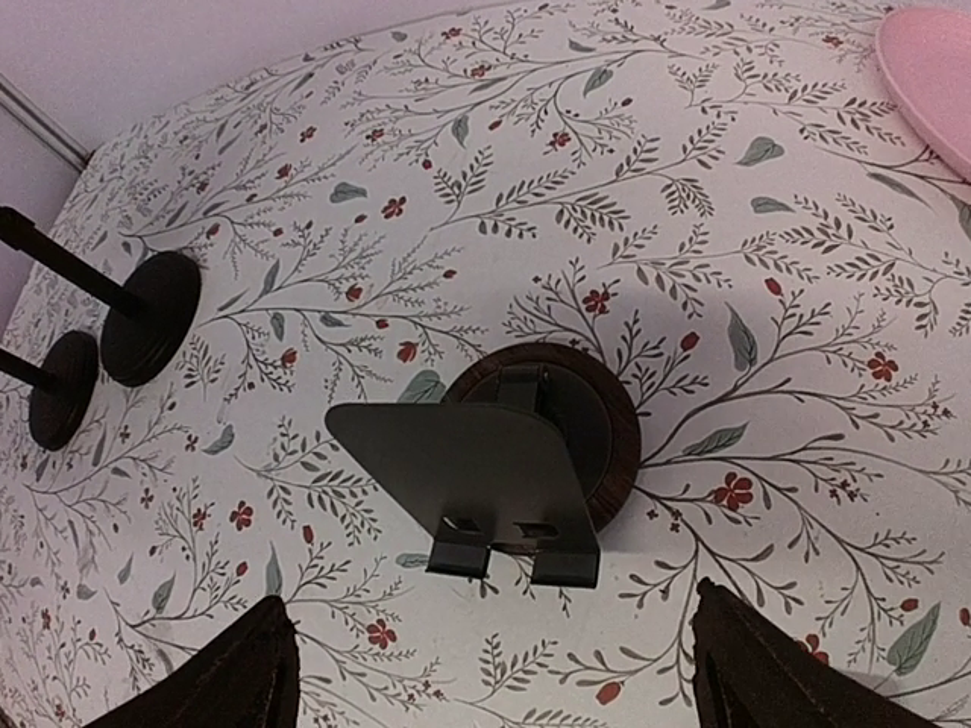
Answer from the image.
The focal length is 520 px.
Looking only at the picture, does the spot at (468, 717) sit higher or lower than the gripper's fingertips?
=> lower
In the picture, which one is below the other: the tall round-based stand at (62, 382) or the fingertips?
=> the fingertips
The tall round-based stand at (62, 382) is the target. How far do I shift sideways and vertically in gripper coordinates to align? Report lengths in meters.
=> left: 0.367, down: 0.076
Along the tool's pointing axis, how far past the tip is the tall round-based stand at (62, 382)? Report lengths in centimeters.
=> 24.2
